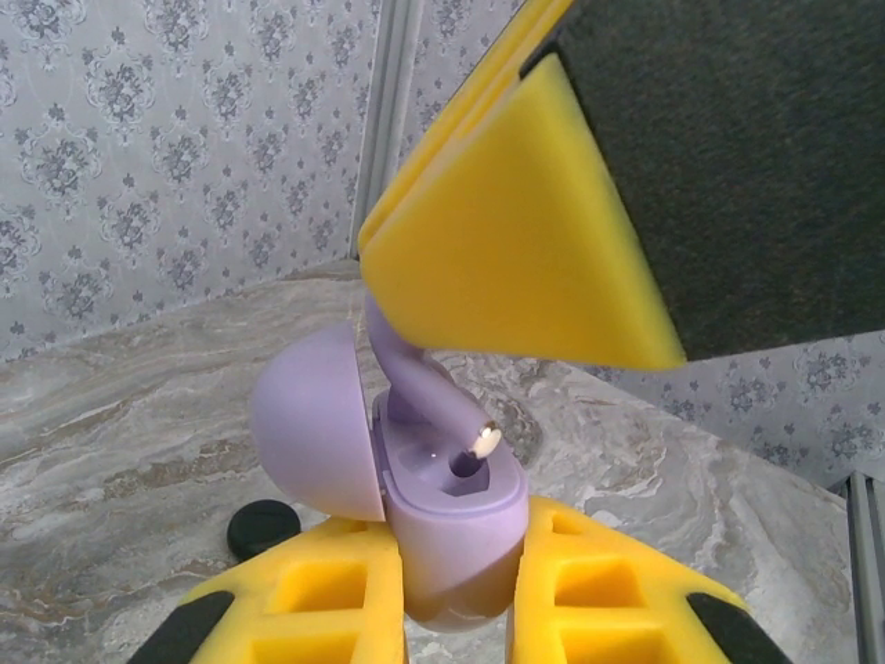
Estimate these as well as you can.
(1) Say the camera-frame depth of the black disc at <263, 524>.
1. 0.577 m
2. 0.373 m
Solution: 2. 0.373 m
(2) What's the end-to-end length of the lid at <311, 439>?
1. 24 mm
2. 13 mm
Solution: 1. 24 mm
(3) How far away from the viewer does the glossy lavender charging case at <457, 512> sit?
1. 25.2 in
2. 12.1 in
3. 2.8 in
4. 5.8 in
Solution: 3. 2.8 in
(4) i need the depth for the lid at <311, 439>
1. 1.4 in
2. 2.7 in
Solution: 2. 2.7 in
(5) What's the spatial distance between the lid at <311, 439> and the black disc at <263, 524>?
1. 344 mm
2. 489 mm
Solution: 1. 344 mm
